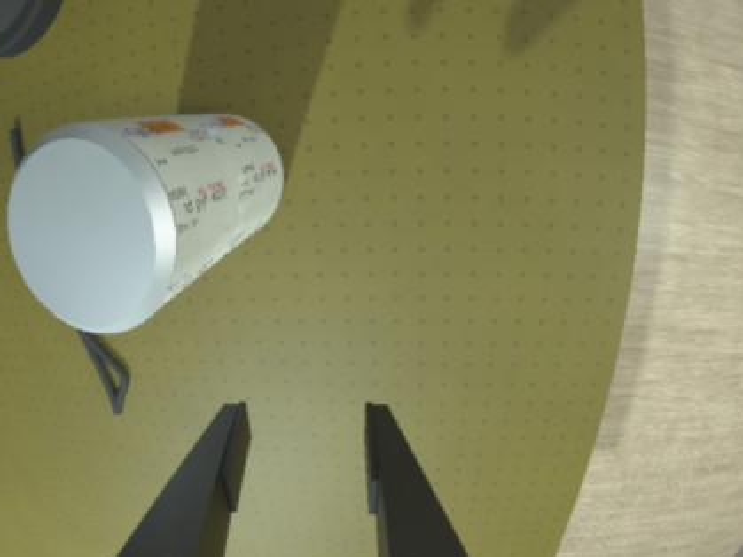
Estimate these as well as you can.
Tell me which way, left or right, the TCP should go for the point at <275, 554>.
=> left
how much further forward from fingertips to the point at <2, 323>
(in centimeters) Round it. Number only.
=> 15
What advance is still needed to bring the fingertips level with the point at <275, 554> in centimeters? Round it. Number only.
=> 10
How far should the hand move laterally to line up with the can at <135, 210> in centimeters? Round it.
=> left: 4
